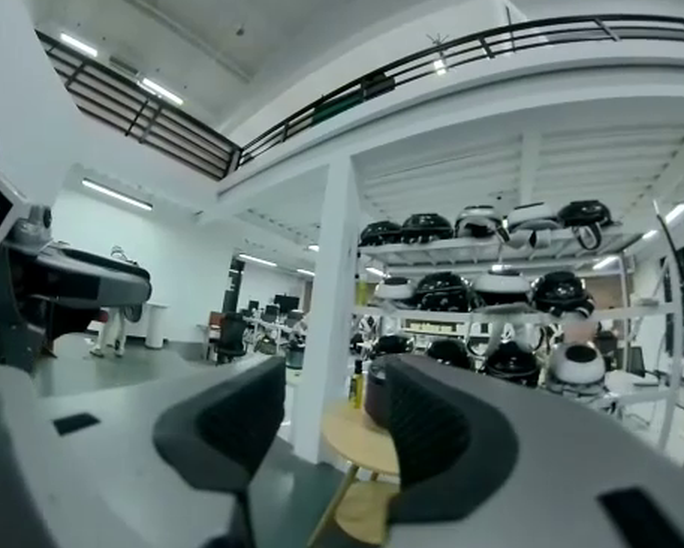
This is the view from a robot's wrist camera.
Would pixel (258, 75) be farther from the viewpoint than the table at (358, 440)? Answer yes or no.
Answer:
Yes.
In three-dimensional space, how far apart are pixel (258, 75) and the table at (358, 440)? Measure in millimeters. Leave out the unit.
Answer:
5936
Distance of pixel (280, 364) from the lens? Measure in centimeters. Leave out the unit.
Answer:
9.6
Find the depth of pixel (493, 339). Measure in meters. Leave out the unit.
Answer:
1.005
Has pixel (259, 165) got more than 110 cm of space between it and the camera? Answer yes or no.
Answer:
Yes.
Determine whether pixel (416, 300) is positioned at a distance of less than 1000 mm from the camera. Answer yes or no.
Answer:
No.
